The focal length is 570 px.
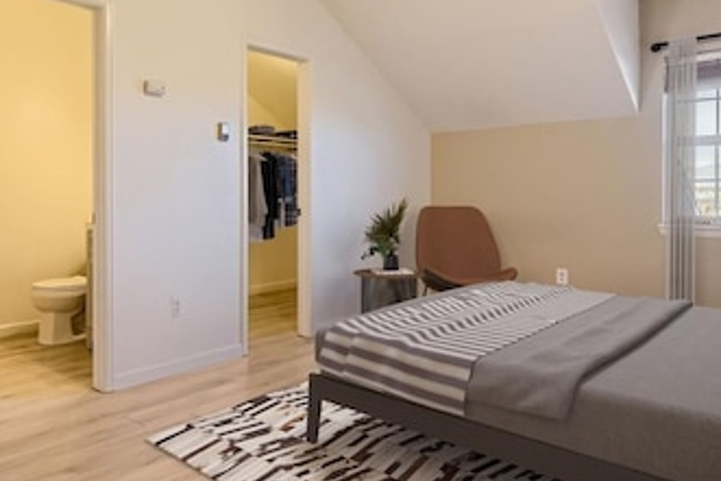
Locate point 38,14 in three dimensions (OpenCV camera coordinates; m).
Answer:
(-2.50, -1.75, 3.99)

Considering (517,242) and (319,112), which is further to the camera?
(517,242)

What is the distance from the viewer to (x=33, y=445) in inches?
93.1

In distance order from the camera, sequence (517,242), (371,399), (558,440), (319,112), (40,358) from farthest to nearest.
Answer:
(517,242)
(319,112)
(40,358)
(371,399)
(558,440)

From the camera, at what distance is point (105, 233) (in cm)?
295

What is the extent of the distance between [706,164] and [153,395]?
13.3 ft

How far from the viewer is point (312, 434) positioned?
8.20ft

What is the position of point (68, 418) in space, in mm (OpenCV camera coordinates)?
(-1422, 865, 2645)

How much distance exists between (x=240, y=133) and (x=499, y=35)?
1.91 meters

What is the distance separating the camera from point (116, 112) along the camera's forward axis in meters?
2.93

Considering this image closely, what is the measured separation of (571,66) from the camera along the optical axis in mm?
4140

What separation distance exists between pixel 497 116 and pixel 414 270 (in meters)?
1.47

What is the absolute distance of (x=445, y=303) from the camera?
3.09m

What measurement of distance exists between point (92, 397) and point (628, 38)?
13.7 feet

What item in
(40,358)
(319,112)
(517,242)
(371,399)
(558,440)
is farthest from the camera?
(517,242)

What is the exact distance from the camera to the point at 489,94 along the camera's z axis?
15.4ft

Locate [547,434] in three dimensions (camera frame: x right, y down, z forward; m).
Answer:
(0.58, 0.62, 1.99)

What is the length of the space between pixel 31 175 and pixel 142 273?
5.69 ft

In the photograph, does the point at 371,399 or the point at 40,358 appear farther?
the point at 40,358

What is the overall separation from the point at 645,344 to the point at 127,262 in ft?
8.20

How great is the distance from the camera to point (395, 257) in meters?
4.55

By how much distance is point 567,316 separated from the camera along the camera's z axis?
9.40 ft

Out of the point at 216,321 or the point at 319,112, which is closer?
the point at 216,321
